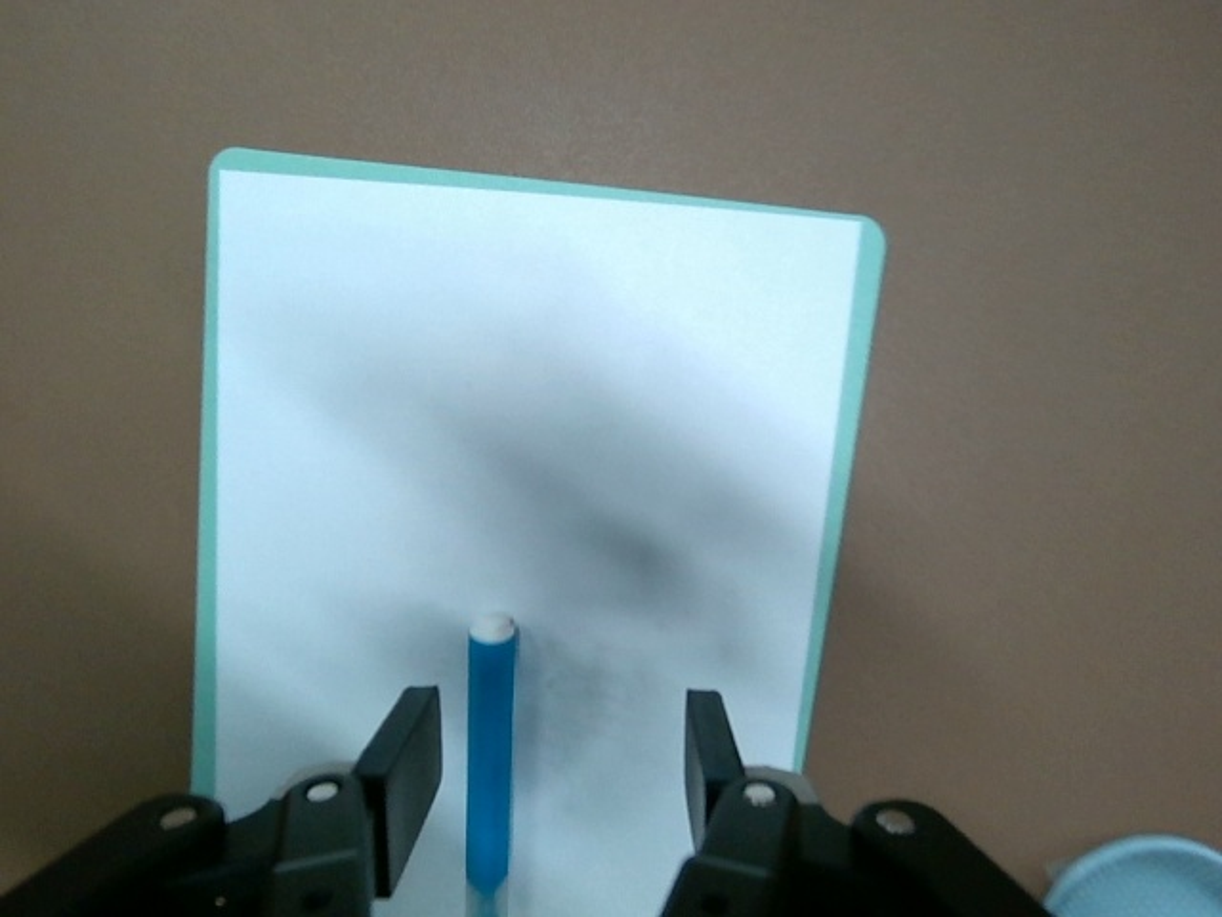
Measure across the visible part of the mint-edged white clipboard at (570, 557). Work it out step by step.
True span ≈ 22.2 cm
Edges: (201, 519), (832, 585)
Apparent span = √((832 − 201)² + (585 − 519)²) = 634 px
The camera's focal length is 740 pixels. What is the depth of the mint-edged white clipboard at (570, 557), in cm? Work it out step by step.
Distance from the camera = focal length × true span ÷ apparent span = 740 × 22.2 ÷ 634 = 25.9 cm
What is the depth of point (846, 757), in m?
0.266
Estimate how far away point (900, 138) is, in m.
0.237
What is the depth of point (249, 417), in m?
0.253
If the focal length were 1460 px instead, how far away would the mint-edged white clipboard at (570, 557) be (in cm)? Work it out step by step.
Distance from the camera = focal length × true span ÷ apparent span = 1460 × 22.2 ÷ 634 = 51.1 cm
